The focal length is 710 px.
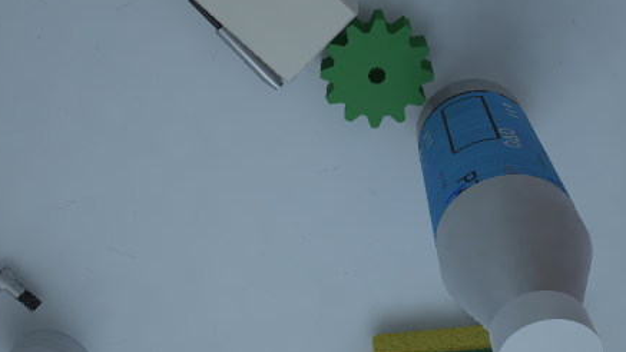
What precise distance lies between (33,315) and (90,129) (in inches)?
5.00

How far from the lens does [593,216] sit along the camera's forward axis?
1.172 ft

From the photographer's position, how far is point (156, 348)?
41.3 cm

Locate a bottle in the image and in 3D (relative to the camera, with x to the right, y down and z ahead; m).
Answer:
(509,238), at (0.062, 0.020, 0.219)

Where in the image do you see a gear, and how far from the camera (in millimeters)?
[377,85], 314 millimeters

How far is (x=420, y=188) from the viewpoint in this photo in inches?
13.97

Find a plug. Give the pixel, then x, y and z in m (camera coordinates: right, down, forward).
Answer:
(241, 50), at (-0.032, -0.056, 0.319)

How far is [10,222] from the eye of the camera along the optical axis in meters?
0.377

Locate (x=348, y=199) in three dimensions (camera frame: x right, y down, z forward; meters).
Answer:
(0.018, 0.012, 0.360)

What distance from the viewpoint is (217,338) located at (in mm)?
407

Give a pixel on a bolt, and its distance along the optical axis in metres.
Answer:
(15, 288), 0.386 metres

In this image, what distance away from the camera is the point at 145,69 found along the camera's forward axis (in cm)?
33.4

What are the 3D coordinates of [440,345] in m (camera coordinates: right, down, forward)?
(0.070, 0.093, 0.382)

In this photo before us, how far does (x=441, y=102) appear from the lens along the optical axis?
1.042 feet

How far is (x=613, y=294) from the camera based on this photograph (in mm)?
379
